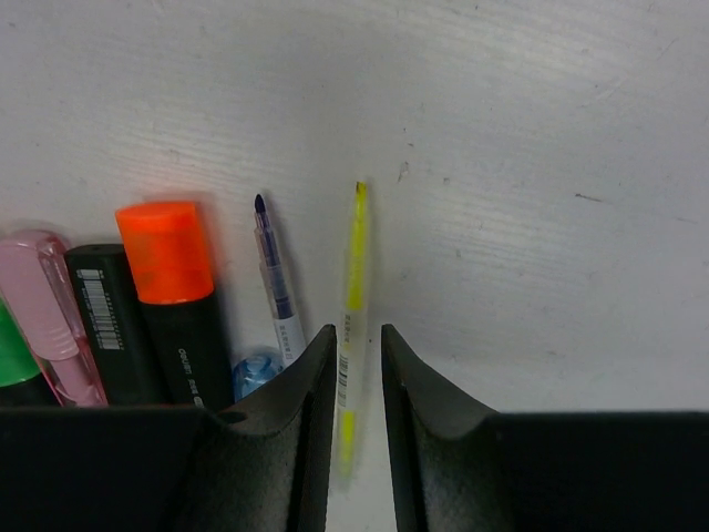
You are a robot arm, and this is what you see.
The distance from the camera to the spot at pixel (650, 288) is 15.9 centimetres.
Checking the spot at pixel (181, 491) against the spot at pixel (591, 258), the one with less depth is the spot at pixel (181, 491).
Relative to the camera, the spot at pixel (6, 194) sits at a depth of 15.3 centimetres.
The spot at pixel (685, 382) and the spot at pixel (131, 83) differ in depth, and the closer of them is the spot at pixel (131, 83).
The distance from the spot at pixel (591, 258) to the spot at pixel (650, 288) is 2.7 centimetres.
Seen from the camera, the spot at pixel (645, 155) lies at a depth of 13.9 centimetres.
